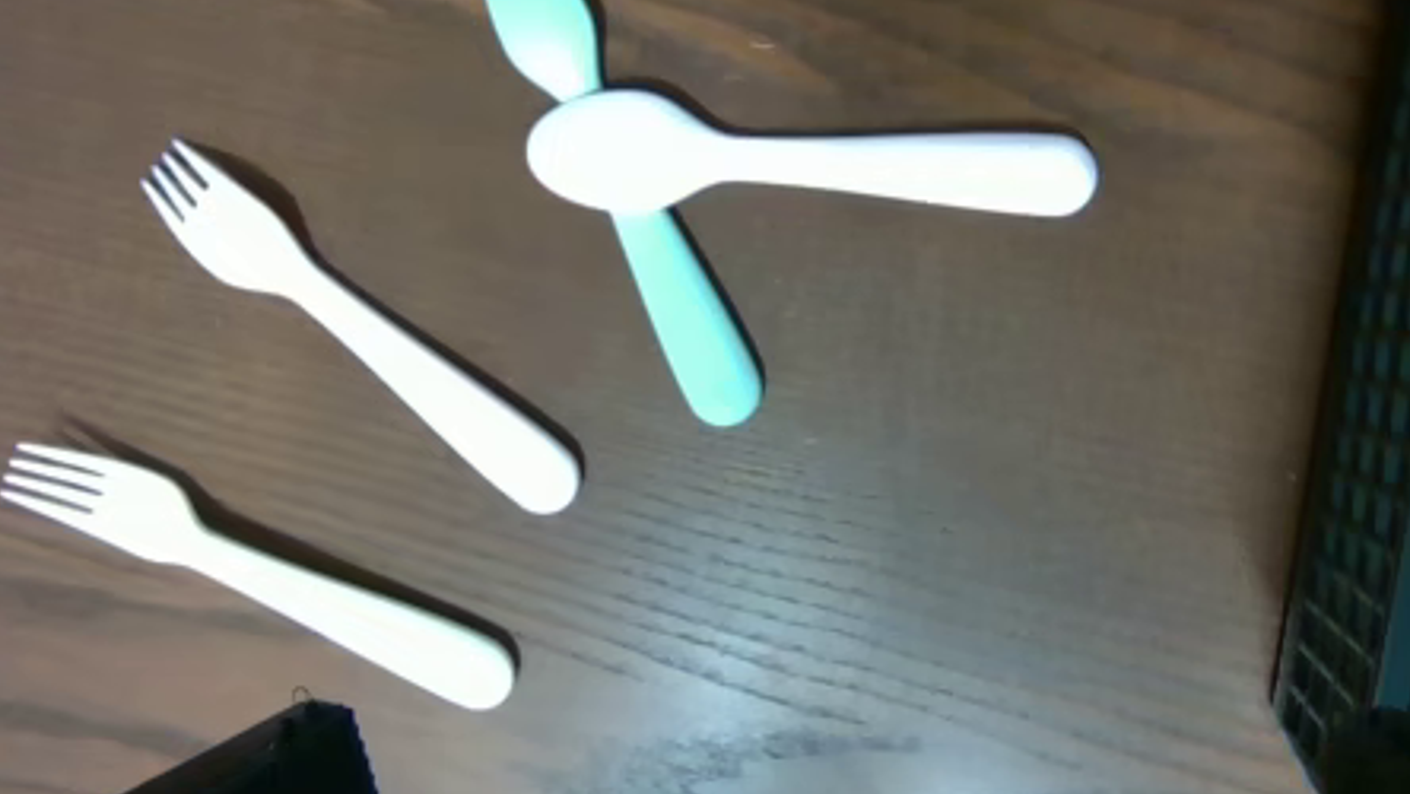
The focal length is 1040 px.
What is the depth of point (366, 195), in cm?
30.3
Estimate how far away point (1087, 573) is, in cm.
30.1
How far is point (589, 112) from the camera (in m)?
0.290
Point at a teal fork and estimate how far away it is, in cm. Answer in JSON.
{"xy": [541, 11], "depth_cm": 28.7}
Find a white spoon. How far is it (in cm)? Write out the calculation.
Location: (624, 154)
Edge pixels: (528, 152), (1090, 152)
Apparent size = 1090 - 528 = 562 px
True size: about 15.8 cm
Depth = focal length * true size / apparent size = 1040 * 15.8 / 562 = 29.2 cm
